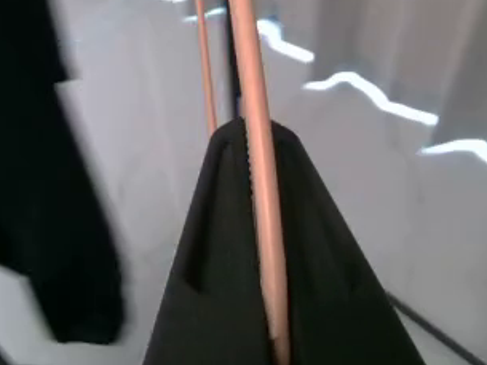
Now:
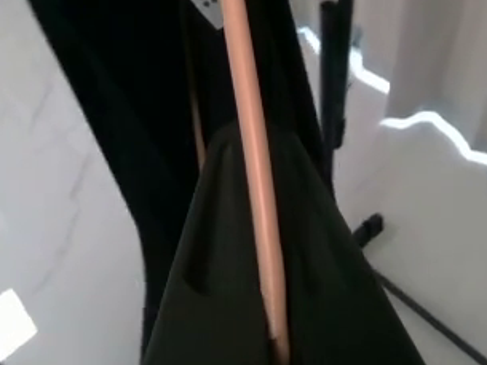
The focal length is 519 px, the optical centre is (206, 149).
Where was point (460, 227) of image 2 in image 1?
[370, 172]
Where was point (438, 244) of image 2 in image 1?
[350, 188]
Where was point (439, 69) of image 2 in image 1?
[351, 30]
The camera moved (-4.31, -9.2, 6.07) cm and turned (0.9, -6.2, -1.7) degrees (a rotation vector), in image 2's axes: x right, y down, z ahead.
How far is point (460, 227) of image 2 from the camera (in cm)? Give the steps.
In image 1: (370, 172)
Lens distortion: small
With the camera's turn undone = (370, 172) rotated by (-0.9, 6.2, 1.7) degrees = (433, 187)
Shift in y = 187 - 227 = -40 px
Pixels from centre = 187 - 149 = 38 px
Depth = (focal length * move down - pixels from centre * move ahead) / shift = (519 * (-9.2) - 38 * 6.07) / (-40) = (-4774.8 - 230.66) / (-40) = -5005.46 / (-40) = 125.1 cm
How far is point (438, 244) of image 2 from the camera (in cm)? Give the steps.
In image 1: (350, 188)
Lens distortion: small
With the camera's turn undone = (350, 188) rotated by (-0.9, 6.2, 1.7) degrees = (411, 203)
Shift in y = 203 - 244 = -41 px
Pixels from centre = 203 - 149 = 54 px
Depth = (focal length * move down - pixels from centre * move ahead) / shift = (519 * (-9.2) - 54 * 6.07) / (-41) = (-4774.8 - 327.78) / (-41) = -5102.58 / (-41) = 124.5 cm
